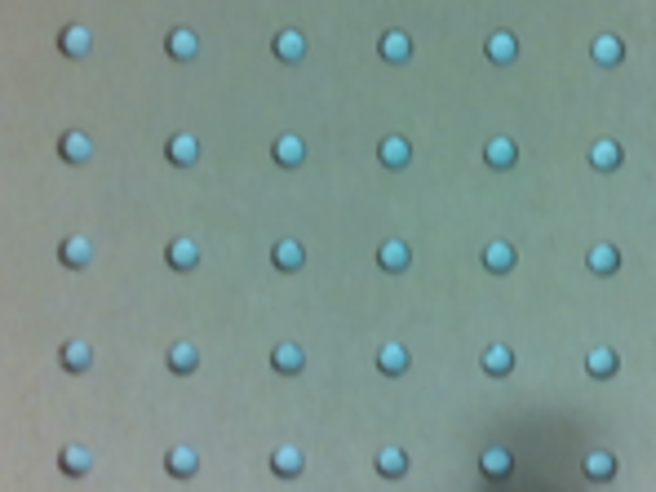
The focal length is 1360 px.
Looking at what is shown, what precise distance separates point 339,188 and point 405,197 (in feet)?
0.053

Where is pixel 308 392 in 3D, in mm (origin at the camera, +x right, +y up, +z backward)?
(-5, -35, -330)

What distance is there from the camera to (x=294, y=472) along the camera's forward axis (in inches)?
13.11

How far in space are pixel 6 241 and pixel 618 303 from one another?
0.481 ft

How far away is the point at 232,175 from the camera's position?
327mm

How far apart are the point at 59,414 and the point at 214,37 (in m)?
0.097

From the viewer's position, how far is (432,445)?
330 millimetres

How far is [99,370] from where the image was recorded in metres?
0.334

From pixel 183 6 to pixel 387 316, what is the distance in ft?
0.290

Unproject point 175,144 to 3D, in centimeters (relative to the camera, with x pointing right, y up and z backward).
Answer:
(-3.6, 2.5, -32.9)

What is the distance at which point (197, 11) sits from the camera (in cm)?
32.4

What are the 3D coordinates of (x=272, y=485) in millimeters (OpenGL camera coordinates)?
(-13, -58, -334)

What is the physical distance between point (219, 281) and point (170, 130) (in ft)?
0.124

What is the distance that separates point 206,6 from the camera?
324 millimetres

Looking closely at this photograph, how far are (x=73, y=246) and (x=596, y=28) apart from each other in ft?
0.443

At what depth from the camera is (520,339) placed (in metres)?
0.326

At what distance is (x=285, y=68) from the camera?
324 millimetres

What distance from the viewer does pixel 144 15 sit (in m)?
0.325
